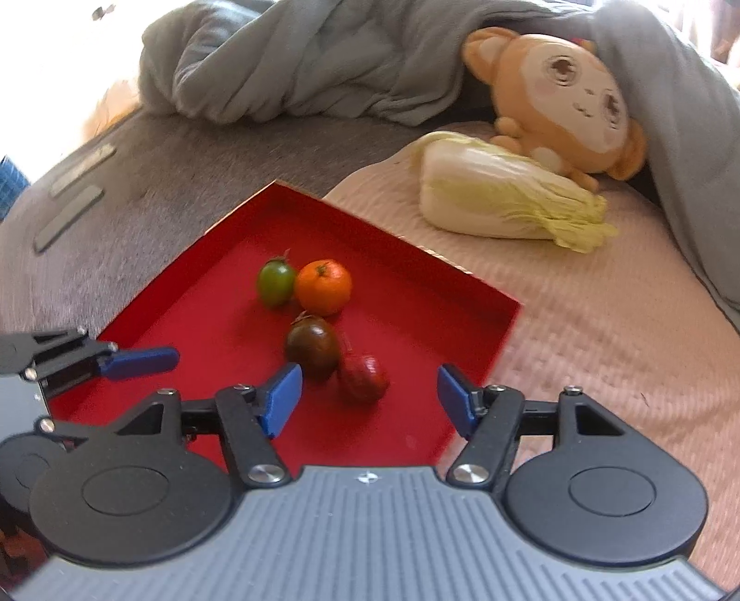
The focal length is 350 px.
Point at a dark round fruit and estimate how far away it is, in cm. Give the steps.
Location: (312, 345)
Edge pixels: (291, 327), (336, 366)
Size in pixels = √((336 - 291)² + (366 - 327)²) = 60 px
Actual size ≈ 3.7 cm
Depth = focal length · actual size / size in pixels = 350 · 3.7 / 60 = 21.6 cm
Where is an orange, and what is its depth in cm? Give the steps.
Location: (322, 289)
Edge pixels: (303, 307), (343, 267)
Size in pixels = √((343 - 303)² + (307 - 267)²) = 57 px
Actual size ≈ 4.1 cm
Depth = focal length · actual size / size in pixels = 350 · 4.1 / 57 = 25.2 cm
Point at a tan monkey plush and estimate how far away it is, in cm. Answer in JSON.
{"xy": [561, 109], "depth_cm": 26.6}
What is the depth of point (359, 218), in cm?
26.8
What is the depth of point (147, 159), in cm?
45.7
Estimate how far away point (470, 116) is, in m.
0.416
